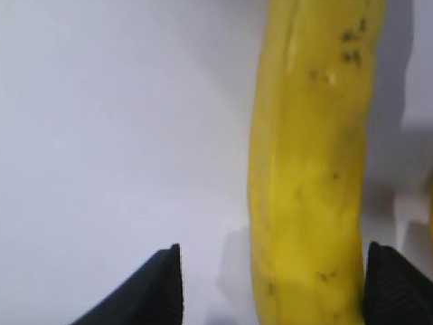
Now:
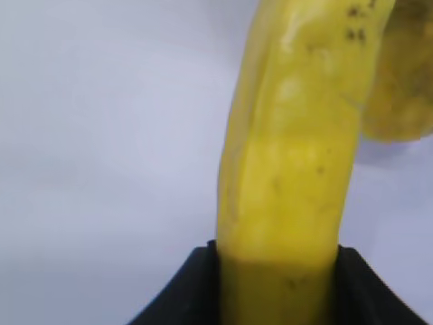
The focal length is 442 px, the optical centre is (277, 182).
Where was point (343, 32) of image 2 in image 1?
moved
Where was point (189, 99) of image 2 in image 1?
[220, 259]
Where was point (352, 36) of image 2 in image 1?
moved
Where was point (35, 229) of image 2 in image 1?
out of view
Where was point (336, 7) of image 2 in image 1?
moved
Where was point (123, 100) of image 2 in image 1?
[125, 262]
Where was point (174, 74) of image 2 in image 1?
[201, 225]
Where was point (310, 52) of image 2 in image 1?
moved
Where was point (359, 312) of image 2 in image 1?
on the gripper
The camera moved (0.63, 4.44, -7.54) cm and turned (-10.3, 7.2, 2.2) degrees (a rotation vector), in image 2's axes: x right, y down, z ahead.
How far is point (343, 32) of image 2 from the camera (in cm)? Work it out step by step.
Match in image 1: it moved, so can't triangulate
Depth by eye ~ 9.3 cm
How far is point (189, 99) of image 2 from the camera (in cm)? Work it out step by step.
Match in image 1: (220, 259)
Lens distortion: small
Corrected for the turn = (220, 259) rotated by (10.3, -7.2, -2.2) degrees = (165, 183)
Shift in y = 183 - 99 = 84 px
Pixels from centre = 183 - 182 = 1 px
Depth = (focal length * move down - pixels from centre * move ahead) / shift = (442 * 4.44 - 1 * (-7.54)) / 84 = (1962.48 - (-7.54)) / 84 = 1970.02 / 84 = 23.5 cm
